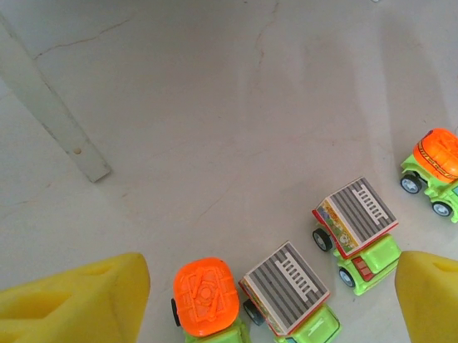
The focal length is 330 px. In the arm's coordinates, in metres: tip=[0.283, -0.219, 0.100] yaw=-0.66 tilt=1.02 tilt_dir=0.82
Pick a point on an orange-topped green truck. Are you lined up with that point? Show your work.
Orange-topped green truck: at (206, 297)
Spot straight below the gripper: (255, 294)
Offset right in the picture ≈ -0.019 m
Offset up in the picture ≈ -0.001 m
Picture right, in the arm's axes = (cos(yaw), sin(yaw)) = (cos(-0.66), sin(-0.66)) = (0.790, -0.613)
Picture up, in the arm's axes = (-sin(yaw), cos(yaw)) = (0.613, 0.790)
Move = offset right × picture right + offset up × picture up = -0.019 × (0.790, -0.613) + (-0.001) × (0.613, 0.790) = (-0.016, 0.011) m
Target = tip + move = (0.283, -0.219) + (-0.016, 0.011) = (0.267, -0.208) m
Distance to move = √((-0.016)² + 0.011²) = 0.019 m
Lined up (within 0.02 m)? 0.019 < 0.02, so yes
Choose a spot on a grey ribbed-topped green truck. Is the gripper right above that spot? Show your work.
Grey ribbed-topped green truck: at (287, 287)
Spot straight below the gripper: (255, 294)
Offset right in the picture ≈ 0.014 m
Offset up in the picture ≈ 0.003 m
Picture right, in the arm's axes = (cos(yaw), sin(yaw)) = (cos(-0.66), sin(-0.66)) = (0.790, -0.613)
Picture up, in the arm's axes = (-sin(yaw), cos(yaw)) = (0.613, 0.790)
Move = offset right × picture right + offset up × picture up = 0.014 × (0.790, -0.613) + 0.003 × (0.613, 0.790) = (0.013, -0.006) m
Target = tip + move = (0.283, -0.219) + (0.013, -0.006) = (0.296, -0.225) m
Distance to move = √(0.013² + (-0.006)²) = 0.014 m
Lined up (within 0.02 m)? 0.014 < 0.02, so yes
